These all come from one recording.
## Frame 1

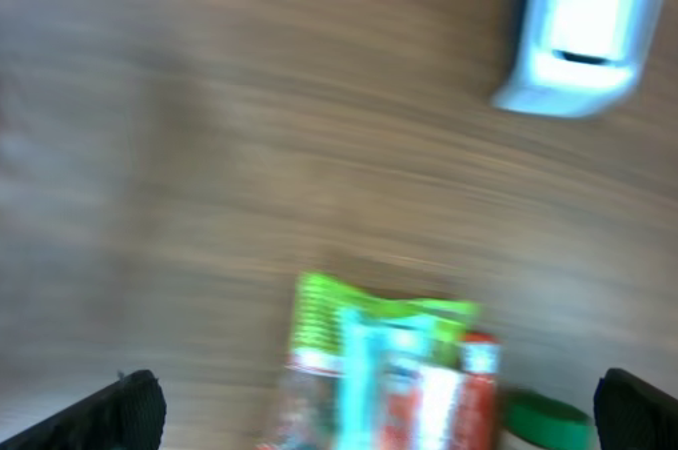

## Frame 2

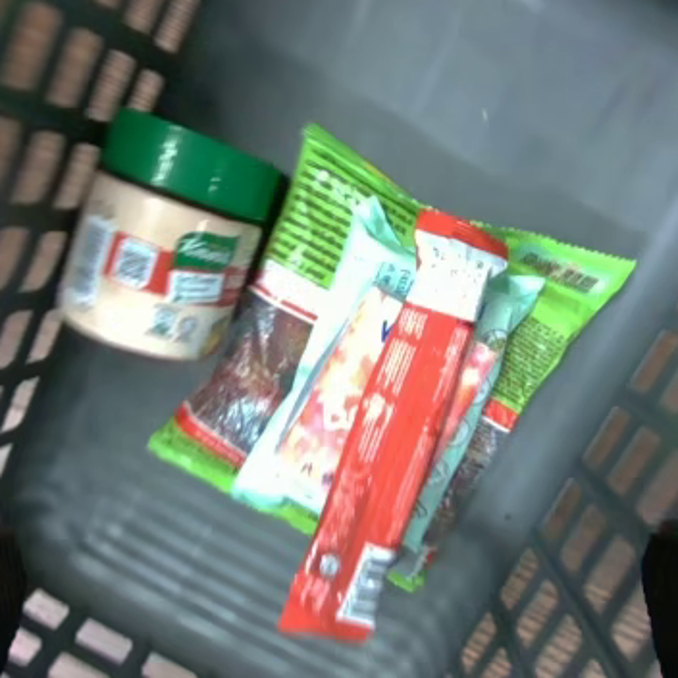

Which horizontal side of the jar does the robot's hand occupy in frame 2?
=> Right
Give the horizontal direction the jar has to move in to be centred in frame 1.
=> Left
